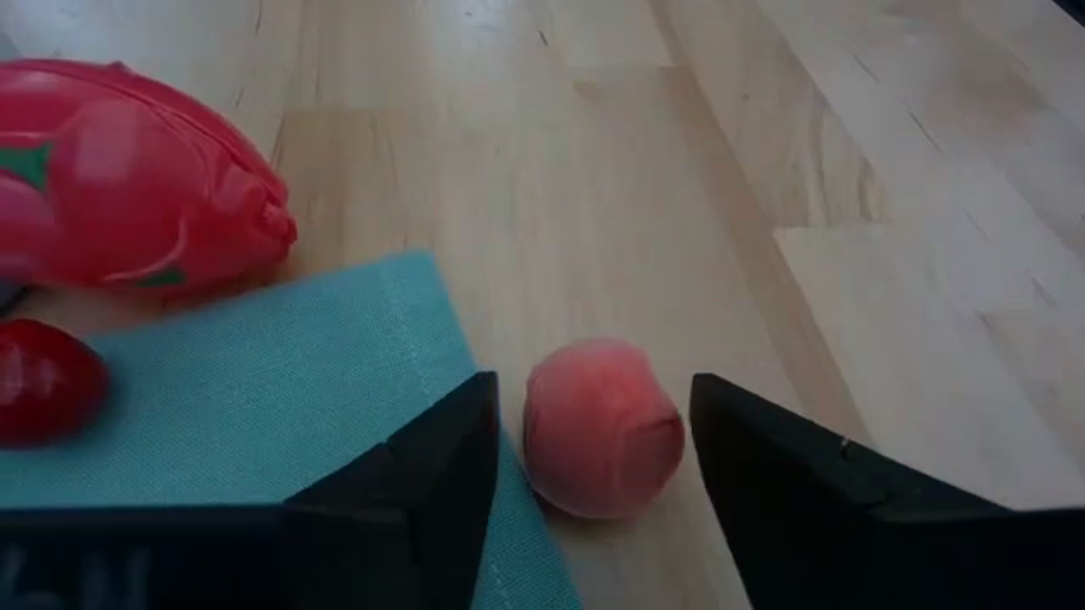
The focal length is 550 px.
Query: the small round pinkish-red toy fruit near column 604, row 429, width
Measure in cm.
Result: That'd be about 2.9 centimetres.
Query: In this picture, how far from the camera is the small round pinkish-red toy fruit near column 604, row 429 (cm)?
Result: The small round pinkish-red toy fruit near column 604, row 429 sits about 9.5 centimetres away.
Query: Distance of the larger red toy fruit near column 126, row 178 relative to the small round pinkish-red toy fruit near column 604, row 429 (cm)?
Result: Close to 9.9 centimetres.
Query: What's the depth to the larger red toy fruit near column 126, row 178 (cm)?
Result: That's 10.0 centimetres.
